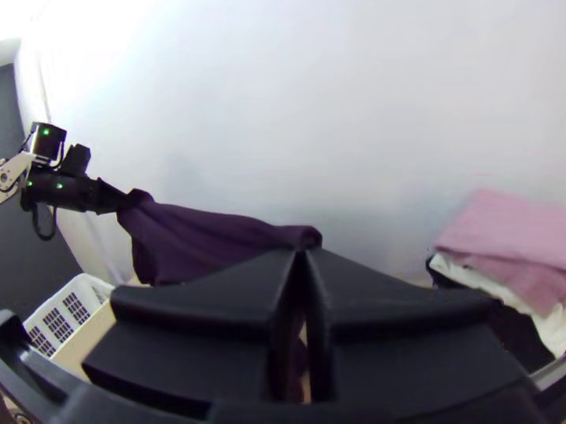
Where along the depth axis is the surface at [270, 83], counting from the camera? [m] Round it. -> 0.48
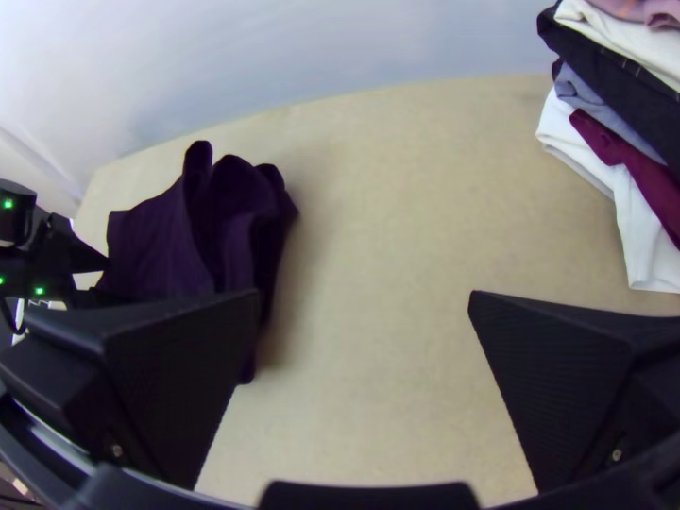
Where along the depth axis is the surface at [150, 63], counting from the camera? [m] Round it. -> 0.42
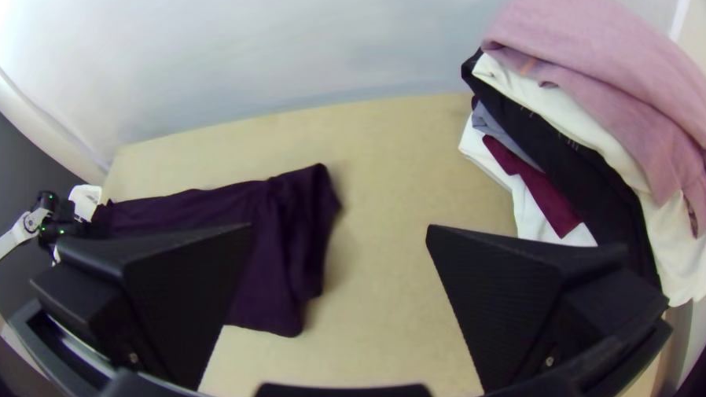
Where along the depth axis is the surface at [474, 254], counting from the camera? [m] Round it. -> 0.08
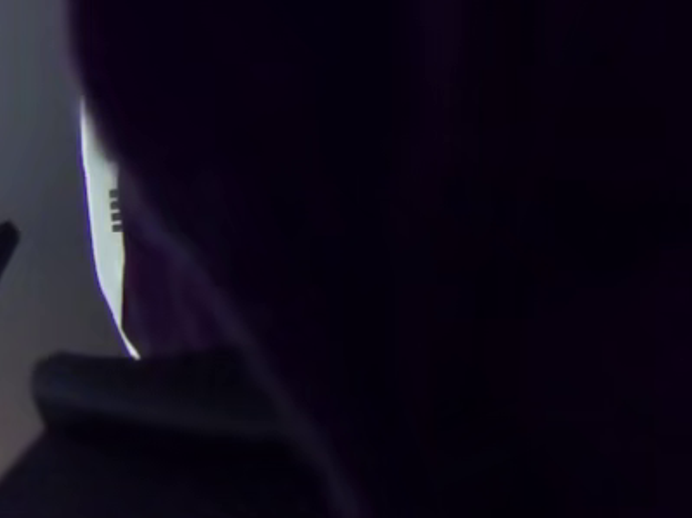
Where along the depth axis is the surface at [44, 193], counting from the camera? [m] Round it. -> 1.35
